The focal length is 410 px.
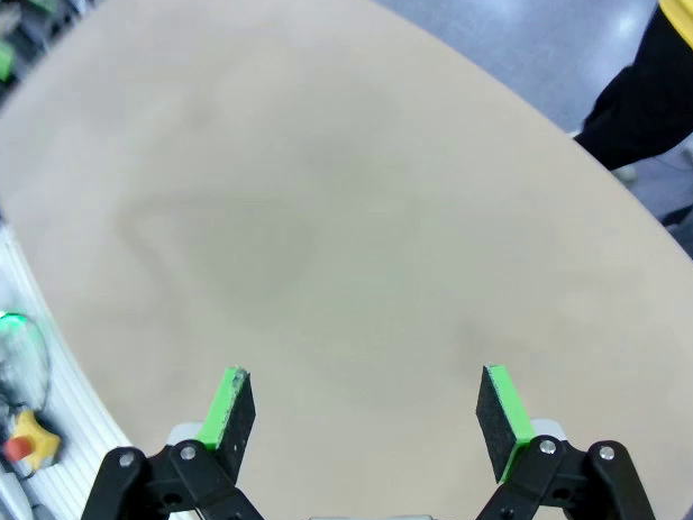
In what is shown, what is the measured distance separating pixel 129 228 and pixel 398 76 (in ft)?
1.19

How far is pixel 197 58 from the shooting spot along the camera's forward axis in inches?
19.04

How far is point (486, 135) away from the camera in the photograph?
41.0 cm

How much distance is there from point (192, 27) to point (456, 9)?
1.45 m

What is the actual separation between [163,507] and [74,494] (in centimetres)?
69.0

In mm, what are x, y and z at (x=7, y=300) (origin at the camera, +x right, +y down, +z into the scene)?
(-657, 73, 585)

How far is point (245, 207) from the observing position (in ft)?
1.39

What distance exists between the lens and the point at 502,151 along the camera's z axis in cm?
40.4

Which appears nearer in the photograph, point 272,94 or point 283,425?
point 283,425

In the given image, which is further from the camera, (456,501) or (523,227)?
(523,227)

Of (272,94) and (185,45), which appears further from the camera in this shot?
(185,45)

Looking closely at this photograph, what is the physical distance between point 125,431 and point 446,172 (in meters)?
0.46

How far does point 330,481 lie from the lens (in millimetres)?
349

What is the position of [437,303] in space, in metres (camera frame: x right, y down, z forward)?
(0.086, 0.041, 0.376)

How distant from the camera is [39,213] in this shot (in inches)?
18.43

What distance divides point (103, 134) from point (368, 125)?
1.206 feet

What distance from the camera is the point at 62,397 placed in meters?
0.55

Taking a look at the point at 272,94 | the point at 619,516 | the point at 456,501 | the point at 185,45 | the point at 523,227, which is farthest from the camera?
the point at 185,45

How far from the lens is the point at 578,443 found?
324 mm

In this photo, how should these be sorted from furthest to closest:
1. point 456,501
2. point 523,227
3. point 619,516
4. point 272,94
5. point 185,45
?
point 185,45 → point 272,94 → point 523,227 → point 456,501 → point 619,516

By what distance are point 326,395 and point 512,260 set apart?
223 millimetres

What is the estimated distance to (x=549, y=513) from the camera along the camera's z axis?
1.017 ft

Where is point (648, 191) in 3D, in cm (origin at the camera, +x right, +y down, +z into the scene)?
(117.0, -27.4, 125.2)
